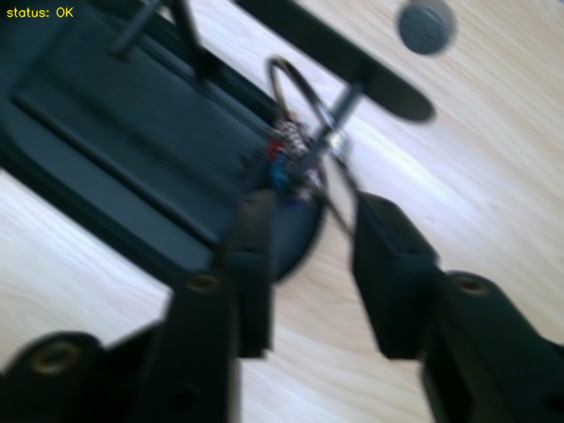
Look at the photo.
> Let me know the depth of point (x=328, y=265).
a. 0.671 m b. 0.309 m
b.
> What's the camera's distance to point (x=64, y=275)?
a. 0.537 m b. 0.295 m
b.
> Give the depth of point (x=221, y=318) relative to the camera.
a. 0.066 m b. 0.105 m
a.
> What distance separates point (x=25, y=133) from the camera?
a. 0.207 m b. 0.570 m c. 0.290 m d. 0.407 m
c.
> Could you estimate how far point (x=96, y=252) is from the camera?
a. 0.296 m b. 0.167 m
a.
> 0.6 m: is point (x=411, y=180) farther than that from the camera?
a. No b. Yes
a.
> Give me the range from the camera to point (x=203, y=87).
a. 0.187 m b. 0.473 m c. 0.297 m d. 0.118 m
c.
